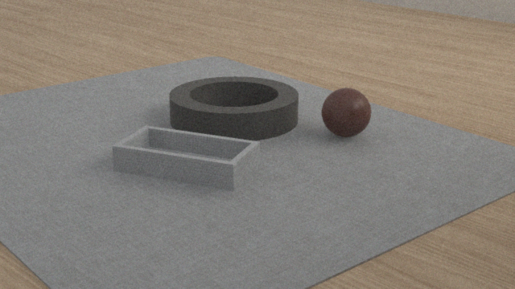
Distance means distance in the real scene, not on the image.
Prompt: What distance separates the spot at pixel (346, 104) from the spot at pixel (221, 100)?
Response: 5 in

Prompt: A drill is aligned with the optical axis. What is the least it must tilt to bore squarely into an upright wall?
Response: 21°

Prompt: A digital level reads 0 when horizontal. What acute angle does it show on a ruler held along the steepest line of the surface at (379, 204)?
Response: 0°

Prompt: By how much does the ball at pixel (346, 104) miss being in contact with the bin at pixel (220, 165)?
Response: 3 in

